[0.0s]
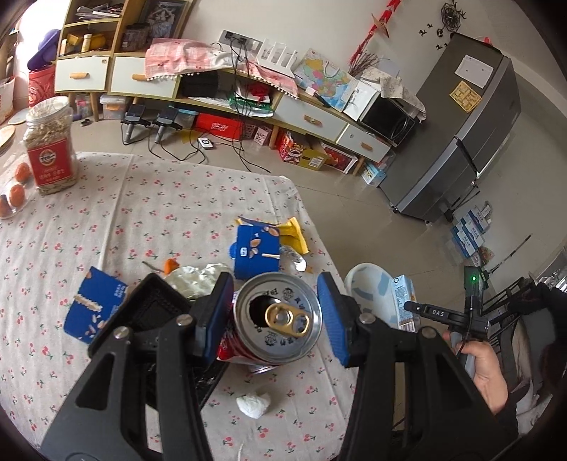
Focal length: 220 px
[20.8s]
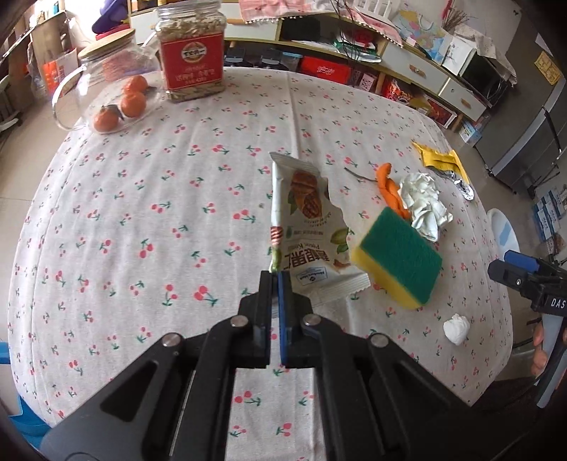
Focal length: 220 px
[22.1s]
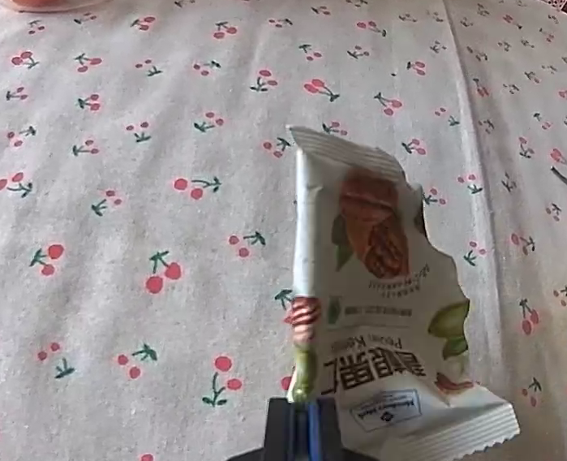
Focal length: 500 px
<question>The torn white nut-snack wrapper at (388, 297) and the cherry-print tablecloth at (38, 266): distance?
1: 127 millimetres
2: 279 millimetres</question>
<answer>1: 127 millimetres</answer>
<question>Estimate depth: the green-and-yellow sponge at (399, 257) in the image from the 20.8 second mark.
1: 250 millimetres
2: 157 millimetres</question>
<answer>2: 157 millimetres</answer>
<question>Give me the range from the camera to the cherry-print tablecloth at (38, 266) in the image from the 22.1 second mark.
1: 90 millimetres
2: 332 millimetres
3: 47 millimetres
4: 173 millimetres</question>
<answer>4: 173 millimetres</answer>
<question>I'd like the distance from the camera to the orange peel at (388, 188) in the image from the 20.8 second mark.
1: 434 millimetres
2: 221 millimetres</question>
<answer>2: 221 millimetres</answer>
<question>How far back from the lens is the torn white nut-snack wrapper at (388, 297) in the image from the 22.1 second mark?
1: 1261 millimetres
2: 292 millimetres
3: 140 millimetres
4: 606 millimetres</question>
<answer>3: 140 millimetres</answer>
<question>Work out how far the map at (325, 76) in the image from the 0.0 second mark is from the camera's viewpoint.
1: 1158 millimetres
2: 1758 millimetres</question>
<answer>1: 1158 millimetres</answer>
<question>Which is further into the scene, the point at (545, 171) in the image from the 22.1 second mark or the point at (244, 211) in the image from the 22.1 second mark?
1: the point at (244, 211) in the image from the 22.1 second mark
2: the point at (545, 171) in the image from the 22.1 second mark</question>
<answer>2: the point at (545, 171) in the image from the 22.1 second mark</answer>
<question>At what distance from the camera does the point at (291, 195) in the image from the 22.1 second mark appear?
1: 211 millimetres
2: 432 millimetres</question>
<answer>1: 211 millimetres</answer>
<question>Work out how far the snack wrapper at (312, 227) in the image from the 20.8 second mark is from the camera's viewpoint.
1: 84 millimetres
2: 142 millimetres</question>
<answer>2: 142 millimetres</answer>
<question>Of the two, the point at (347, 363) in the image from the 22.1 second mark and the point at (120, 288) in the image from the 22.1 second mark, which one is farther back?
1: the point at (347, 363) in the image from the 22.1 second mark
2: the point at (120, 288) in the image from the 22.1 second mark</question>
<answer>2: the point at (120, 288) in the image from the 22.1 second mark</answer>
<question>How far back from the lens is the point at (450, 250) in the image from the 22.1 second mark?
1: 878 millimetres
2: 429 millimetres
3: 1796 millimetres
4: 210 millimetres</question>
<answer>4: 210 millimetres</answer>
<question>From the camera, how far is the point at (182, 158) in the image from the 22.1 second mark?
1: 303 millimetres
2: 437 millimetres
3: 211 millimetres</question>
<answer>3: 211 millimetres</answer>
